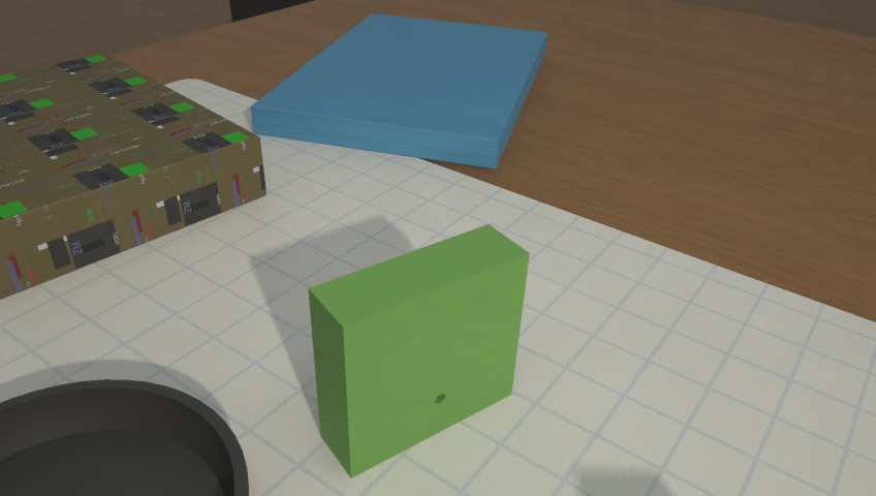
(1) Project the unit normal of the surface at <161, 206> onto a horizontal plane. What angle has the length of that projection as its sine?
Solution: 90°
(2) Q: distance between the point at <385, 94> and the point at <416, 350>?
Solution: 30.3 centimeters
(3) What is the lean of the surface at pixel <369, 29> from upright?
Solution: 90°
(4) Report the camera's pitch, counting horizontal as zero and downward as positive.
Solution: 33°
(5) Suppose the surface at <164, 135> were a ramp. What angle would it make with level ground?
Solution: 0°
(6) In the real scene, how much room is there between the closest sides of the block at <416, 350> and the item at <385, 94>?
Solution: 18.3 centimeters
